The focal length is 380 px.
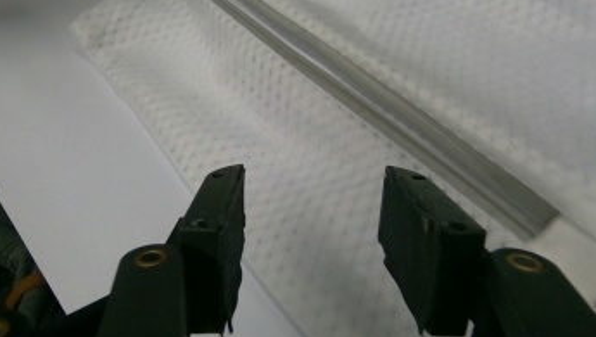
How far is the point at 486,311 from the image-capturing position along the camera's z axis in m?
0.066

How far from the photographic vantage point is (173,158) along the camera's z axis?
0.180 metres

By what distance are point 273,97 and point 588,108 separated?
0.134 m

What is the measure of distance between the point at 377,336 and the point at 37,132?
203mm

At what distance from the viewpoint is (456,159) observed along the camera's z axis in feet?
0.508

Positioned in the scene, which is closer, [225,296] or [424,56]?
[225,296]

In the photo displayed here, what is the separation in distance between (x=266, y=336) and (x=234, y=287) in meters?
0.067

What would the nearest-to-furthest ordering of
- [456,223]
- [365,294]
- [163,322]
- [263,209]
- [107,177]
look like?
[163,322] → [456,223] → [365,294] → [263,209] → [107,177]

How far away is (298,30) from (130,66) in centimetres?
9.9

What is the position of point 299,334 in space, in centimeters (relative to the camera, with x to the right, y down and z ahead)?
(0.0, 6.0, 13.7)

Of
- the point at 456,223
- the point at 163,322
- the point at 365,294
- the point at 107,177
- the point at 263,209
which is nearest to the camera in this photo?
the point at 163,322

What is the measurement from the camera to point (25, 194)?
7.20 inches

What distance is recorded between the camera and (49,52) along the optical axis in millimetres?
231

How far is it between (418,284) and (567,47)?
0.160 m

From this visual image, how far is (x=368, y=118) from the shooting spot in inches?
6.71

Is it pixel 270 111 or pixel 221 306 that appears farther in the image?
pixel 270 111

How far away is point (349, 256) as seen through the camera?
14.6 centimetres

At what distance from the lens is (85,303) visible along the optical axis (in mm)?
153

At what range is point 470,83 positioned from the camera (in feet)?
0.570

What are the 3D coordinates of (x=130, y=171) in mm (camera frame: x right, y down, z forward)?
(-83, 2, 181)

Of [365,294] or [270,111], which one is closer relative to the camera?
[365,294]

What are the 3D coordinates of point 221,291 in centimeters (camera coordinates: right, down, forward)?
(-1.5, 2.4, 7.3)

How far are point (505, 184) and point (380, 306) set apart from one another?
66mm
